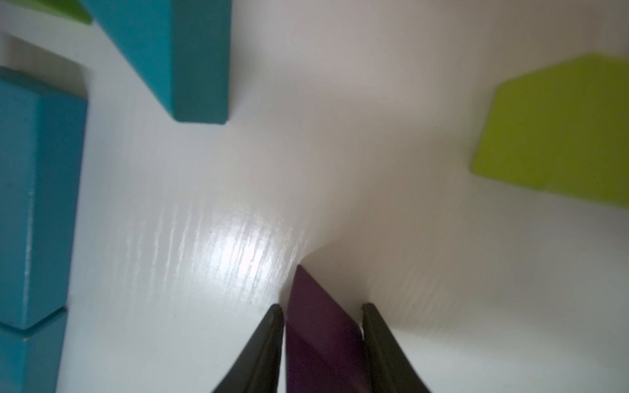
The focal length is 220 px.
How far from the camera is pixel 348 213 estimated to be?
0.297 ft

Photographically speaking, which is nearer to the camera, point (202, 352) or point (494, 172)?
point (494, 172)

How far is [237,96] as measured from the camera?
80mm

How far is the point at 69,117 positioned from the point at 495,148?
14.5 cm

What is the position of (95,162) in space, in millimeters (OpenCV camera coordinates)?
(-87, -11, 85)

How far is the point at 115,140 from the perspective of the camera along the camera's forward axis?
3.28 inches

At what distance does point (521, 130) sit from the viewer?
0.219 ft

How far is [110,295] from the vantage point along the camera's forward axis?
0.099 metres

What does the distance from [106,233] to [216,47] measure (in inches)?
3.36

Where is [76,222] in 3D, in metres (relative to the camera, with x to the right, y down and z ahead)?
(-0.100, 0.012, 0.091)

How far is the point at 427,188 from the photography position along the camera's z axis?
88 mm

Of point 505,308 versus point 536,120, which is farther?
point 505,308

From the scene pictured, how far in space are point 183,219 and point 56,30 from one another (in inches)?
2.84

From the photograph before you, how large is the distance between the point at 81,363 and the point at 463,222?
0.188m

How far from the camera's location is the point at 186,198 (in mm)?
88

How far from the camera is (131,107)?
3.17 inches

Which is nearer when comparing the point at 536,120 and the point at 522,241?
the point at 536,120
